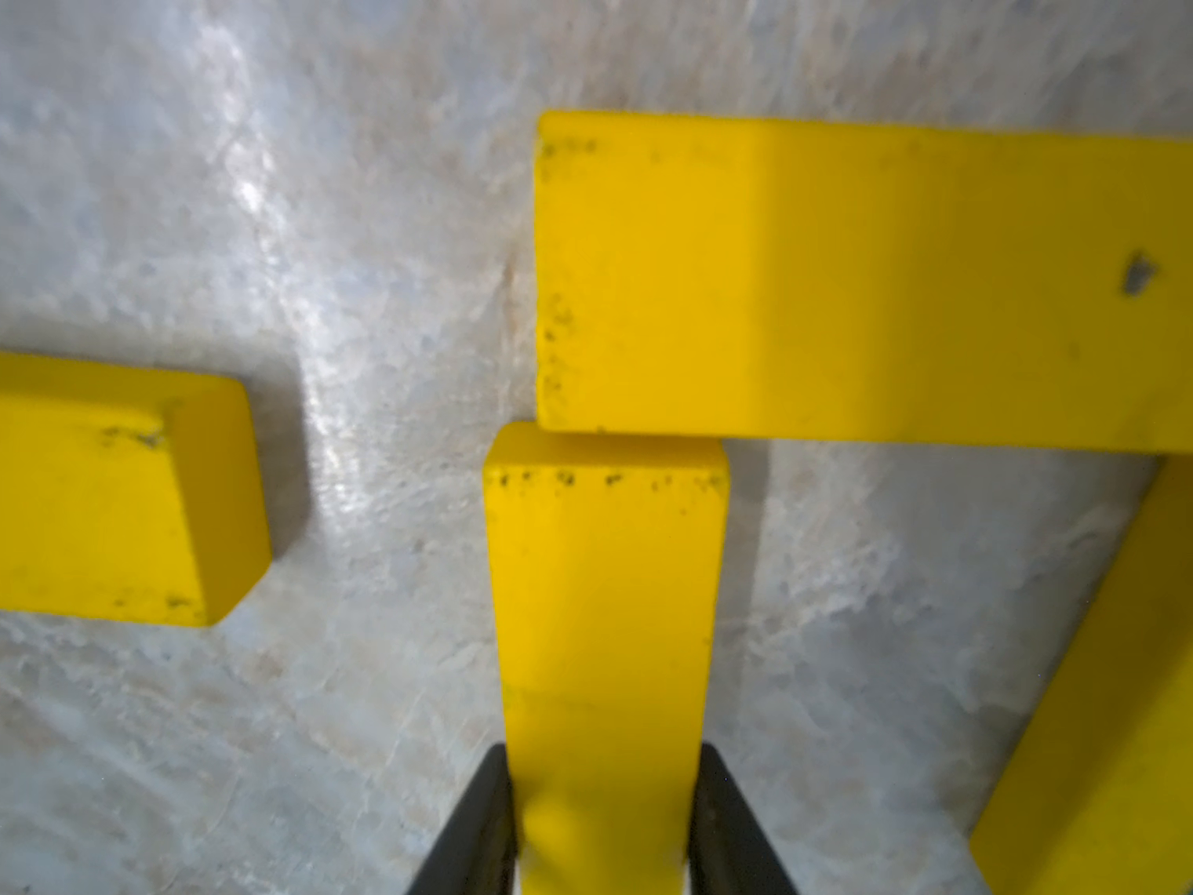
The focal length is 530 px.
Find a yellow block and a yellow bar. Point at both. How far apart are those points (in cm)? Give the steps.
Yellow block: at (78, 498), depth ≈ 6.3 cm
Yellow bar: at (790, 279), depth ≈ 5.5 cm
Difference across the image ≈ 8.5 cm
Depth difference = 6.3 - 5.5 = 0.8 cm
Distance = √(difference across the image² + depth difference²) = √(8.5² + 0.8²) = 8.5 cm
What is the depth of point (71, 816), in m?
0.11
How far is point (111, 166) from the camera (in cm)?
6.3
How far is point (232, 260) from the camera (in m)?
0.07
